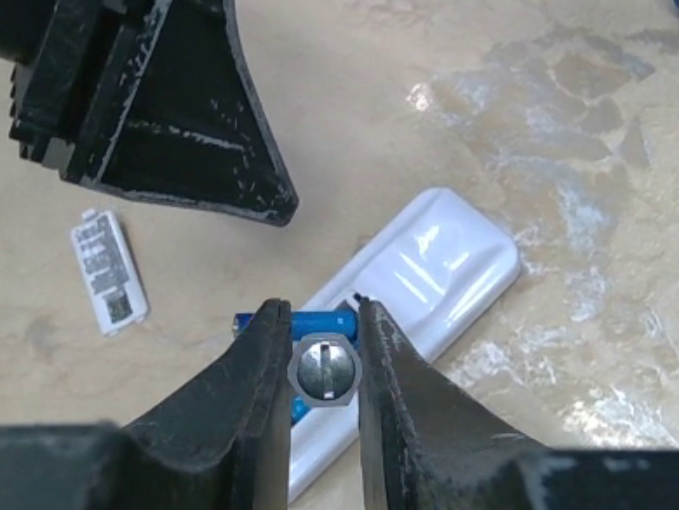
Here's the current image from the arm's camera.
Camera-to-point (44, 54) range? Approx. 6.8 in.
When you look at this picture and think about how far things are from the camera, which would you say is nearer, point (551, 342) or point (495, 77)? Point (551, 342).
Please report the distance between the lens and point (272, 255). Approx. 11.5 in.
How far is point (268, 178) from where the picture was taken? Approx. 9.2 in.
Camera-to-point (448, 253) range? Approx. 9.8 in.
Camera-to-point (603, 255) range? Approx. 10.0 in.
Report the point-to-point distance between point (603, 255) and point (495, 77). Approx. 3.7 in.
